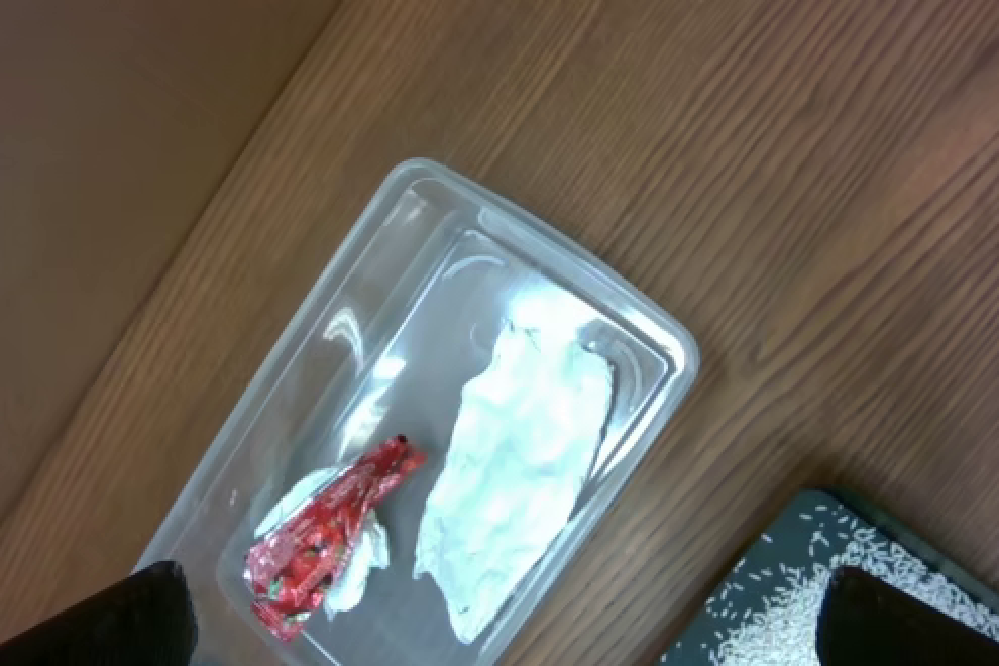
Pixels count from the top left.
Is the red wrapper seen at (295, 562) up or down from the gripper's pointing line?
down
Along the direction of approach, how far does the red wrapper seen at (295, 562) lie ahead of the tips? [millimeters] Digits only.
241
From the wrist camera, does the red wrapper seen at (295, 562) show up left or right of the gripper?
left
